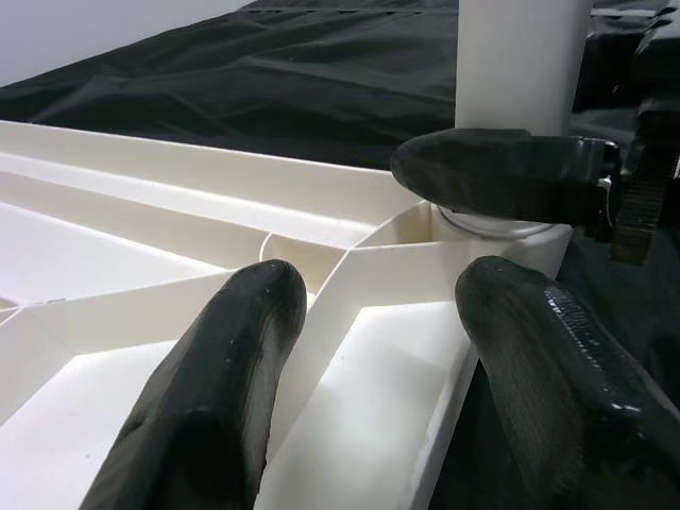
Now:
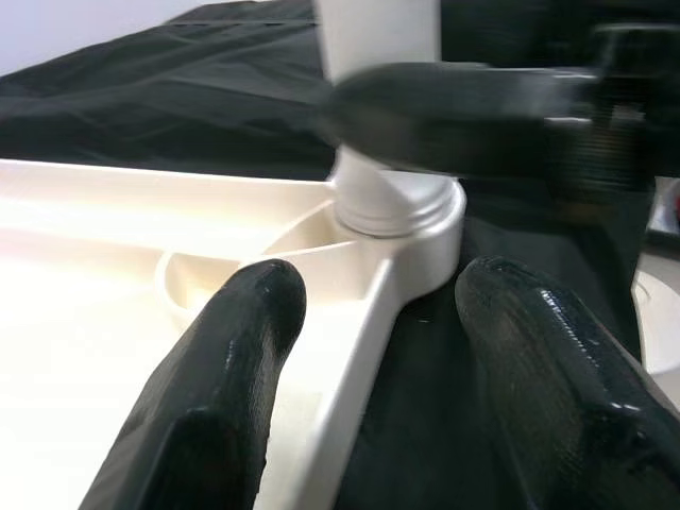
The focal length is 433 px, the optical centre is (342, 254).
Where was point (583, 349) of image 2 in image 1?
on the gripper
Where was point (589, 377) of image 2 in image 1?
on the gripper
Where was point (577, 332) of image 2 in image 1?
on the gripper
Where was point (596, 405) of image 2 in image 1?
on the gripper
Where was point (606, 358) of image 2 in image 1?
on the gripper
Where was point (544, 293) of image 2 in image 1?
on the gripper
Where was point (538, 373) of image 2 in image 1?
on the gripper
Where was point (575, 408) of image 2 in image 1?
on the gripper
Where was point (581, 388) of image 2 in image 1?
on the gripper
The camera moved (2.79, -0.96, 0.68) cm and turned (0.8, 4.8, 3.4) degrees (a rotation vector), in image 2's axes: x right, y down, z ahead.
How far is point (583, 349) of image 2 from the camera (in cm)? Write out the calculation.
Same point in image 1: it moves with the camera, so can't triangulate
Depth ≈ 6.1 cm
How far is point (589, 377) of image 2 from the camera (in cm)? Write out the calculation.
Same point in image 1: it moves with the camera, so can't triangulate
Depth ≈ 5.8 cm
